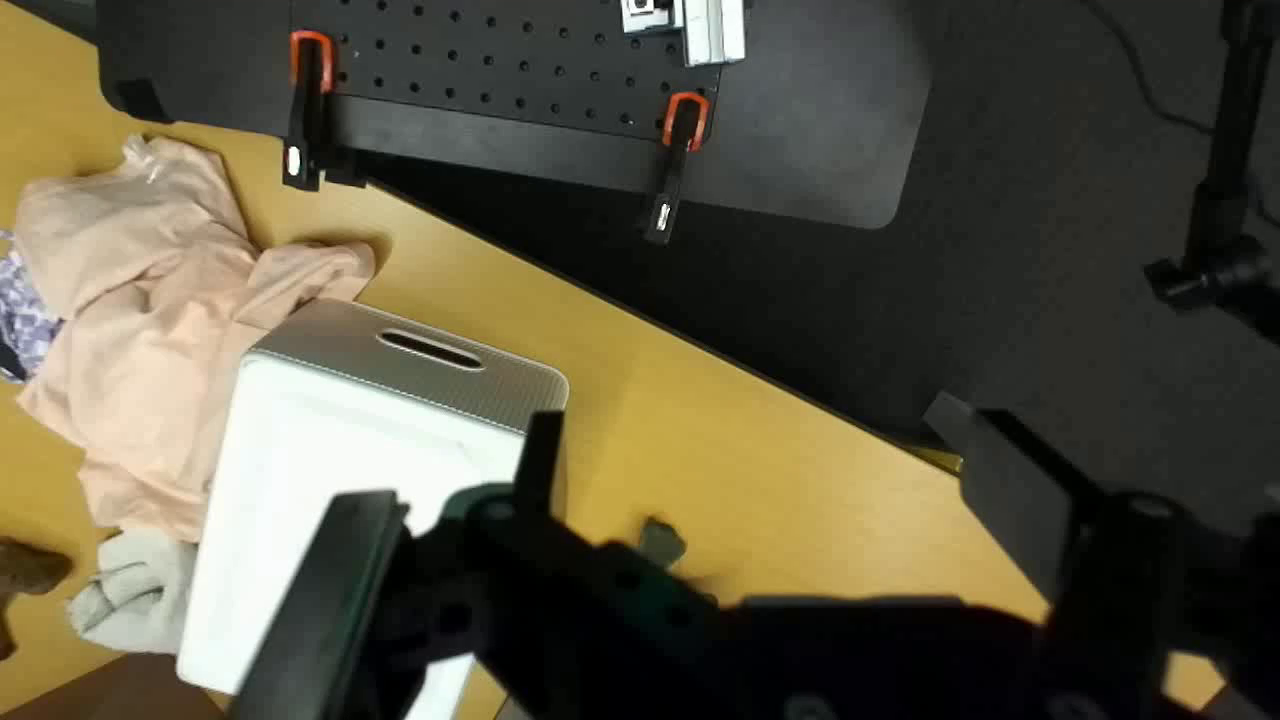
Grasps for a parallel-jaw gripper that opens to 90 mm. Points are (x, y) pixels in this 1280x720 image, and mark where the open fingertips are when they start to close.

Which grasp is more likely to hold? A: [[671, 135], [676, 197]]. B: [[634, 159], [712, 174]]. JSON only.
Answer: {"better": "B", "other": "too_narrow"}

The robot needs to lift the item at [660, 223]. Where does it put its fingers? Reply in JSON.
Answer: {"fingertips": [[652, 162], [695, 172]]}

